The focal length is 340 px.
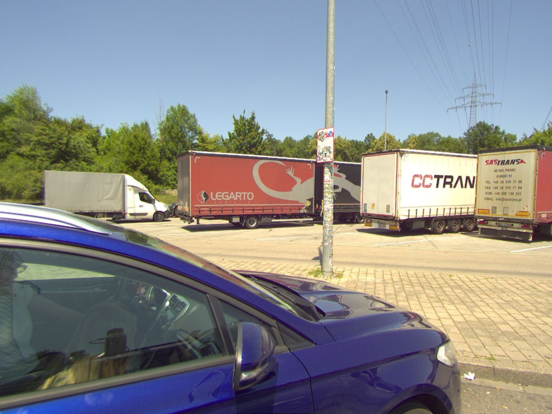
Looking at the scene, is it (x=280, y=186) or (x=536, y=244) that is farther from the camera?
(x=280, y=186)

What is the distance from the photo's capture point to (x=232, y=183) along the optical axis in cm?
1853

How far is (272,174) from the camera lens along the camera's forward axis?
1969cm

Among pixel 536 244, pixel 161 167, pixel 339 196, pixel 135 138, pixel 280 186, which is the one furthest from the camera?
pixel 161 167

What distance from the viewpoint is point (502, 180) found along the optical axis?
1500 cm

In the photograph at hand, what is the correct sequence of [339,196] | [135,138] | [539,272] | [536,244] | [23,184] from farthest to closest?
[135,138] → [23,184] → [339,196] → [536,244] → [539,272]

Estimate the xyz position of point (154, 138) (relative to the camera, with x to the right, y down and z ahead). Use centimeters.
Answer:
(-1651, -895, 4668)

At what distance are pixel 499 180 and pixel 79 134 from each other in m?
43.1

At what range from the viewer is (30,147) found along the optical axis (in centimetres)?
3674

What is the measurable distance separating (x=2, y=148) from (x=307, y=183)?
3935cm

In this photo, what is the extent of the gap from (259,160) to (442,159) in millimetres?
9666

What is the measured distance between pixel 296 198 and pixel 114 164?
25.7 m

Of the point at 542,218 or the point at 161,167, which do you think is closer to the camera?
the point at 542,218

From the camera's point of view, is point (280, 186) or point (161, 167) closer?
point (280, 186)

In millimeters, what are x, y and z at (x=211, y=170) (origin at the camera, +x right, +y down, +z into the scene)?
(-3378, -1850, 17881)

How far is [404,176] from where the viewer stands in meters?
15.9

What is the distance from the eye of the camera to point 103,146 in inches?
1904

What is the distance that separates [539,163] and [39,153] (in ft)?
141

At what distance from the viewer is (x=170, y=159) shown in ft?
136

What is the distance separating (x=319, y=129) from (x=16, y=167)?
4049 cm

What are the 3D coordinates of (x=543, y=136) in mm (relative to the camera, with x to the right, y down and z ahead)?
(30089, -7644, 37535)

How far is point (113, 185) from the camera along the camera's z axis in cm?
2218

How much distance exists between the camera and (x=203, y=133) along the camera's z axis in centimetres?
4187
